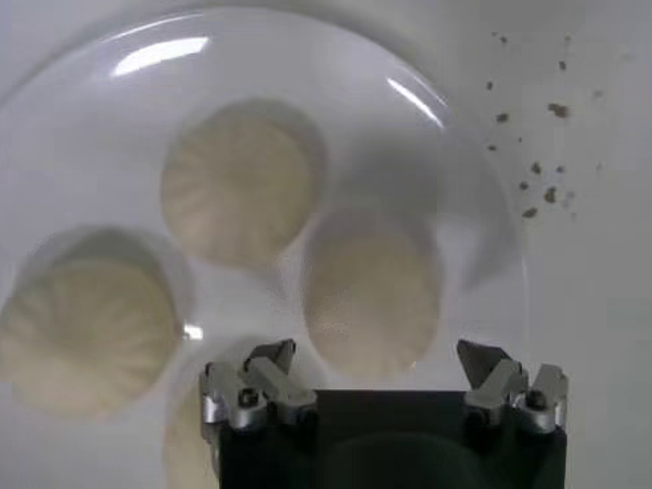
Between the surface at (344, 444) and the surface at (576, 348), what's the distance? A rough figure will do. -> Close to 0.23 m.
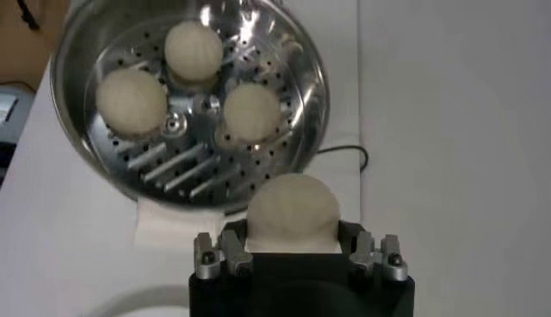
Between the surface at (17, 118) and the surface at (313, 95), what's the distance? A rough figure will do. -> Close to 0.99 m.
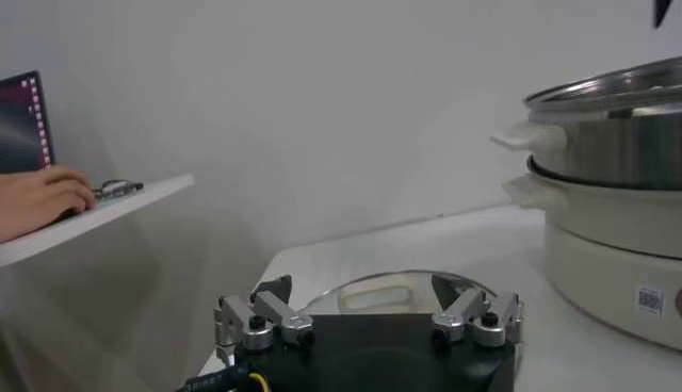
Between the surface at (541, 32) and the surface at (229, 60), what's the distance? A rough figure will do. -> Close to 0.57 m.
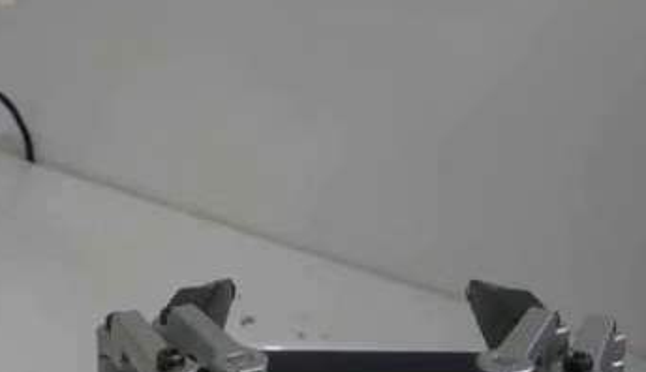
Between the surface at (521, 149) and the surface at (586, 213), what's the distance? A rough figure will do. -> Close to 0.08 m.
